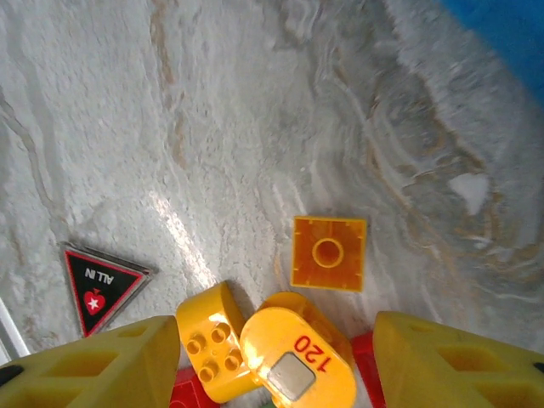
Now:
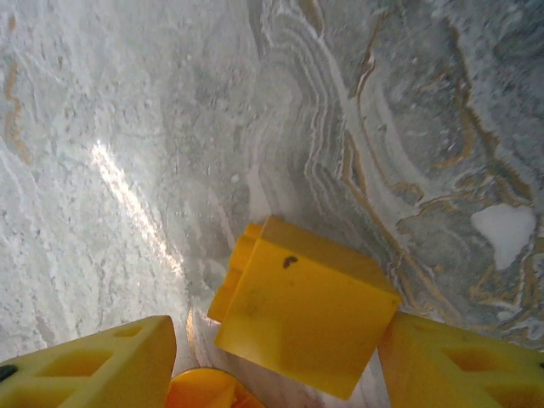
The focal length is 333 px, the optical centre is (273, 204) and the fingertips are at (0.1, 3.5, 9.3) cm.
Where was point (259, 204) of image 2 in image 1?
[317, 183]
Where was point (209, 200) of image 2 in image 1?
[287, 182]
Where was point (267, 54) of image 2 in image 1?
[318, 100]
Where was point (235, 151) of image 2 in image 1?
[302, 153]
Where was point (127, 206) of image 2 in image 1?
[239, 189]
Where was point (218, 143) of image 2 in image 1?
[292, 149]
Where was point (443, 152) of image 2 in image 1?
[425, 145]
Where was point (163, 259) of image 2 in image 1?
[260, 220]
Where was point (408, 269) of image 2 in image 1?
[412, 218]
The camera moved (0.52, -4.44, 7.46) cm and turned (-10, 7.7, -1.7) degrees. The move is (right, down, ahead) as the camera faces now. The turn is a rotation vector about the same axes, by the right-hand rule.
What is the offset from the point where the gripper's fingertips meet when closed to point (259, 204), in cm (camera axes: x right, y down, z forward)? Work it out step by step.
Same point in image 1: (317, 183)
Lens distortion: small
With the camera's turn undone = (317, 183) rotated by (10, -7.7, 1.7) degrees = (274, 124)
Shift in y = 124 − 204 = -80 px
Pixels from centre = 124 − 204 = -80 px
Depth = (focal length × move down − pixels from centre × move ahead) ÷ shift = (333 × (-4.44) − (-80) × 7.46) ÷ (-80) = (-1478.52 − (-596.8)) ÷ (-80) = -881.72 ÷ (-80) = 11.0 cm
Right of the camera = (x − centre x) × depth ÷ focal length = (259 − 273) × 11.0 ÷ 333 = -0.5 cm
Down from the camera = (y − centre y) × depth ÷ focal length = (204 − 204) × 11.0 ÷ 333 = 0.0 cm
From the fingertips = (right, down, depth) − fingertips = (-0.5, 0.0, 11.0) − (0.1, 3.5, 9.3) = (-0.6, -3.5, 1.7) cm
Would closing now pinch that exact spot? no
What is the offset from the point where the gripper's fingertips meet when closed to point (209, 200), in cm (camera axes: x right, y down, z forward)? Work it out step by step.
Same point in image 1: (287, 182)
Lens distortion: small
With the camera's turn undone = (287, 182) rotated by (10, -7.7, 1.7) degrees = (243, 122)
Shift in y = 122 − 200 = -78 px
Pixels from centre = 122 − 204 = -82 px
Depth = (focal length × move down − pixels from centre × move ahead) ÷ shift = (333 × (-4.44) − (-82) × 7.46) ÷ (-78) = (-1478.52 − (-611.72)) ÷ (-78) = -866.8 ÷ (-78) = 11.1 cm
Right of the camera = (x − centre x) × depth ÷ focal length = (209 − 273) × 11.1 ÷ 333 = -2.1 cm
Down from the camera = (y − centre y) × depth ÷ focal length = (200 − 204) × 11.1 ÷ 333 = -0.1 cm
From the fingertips = (right, down, depth) − fingertips = (-2.1, -0.1, 11.1) − (0.1, 3.5, 9.3) = (-2.2, -3.6, 1.8) cm
Would closing now pinch that exact spot? no
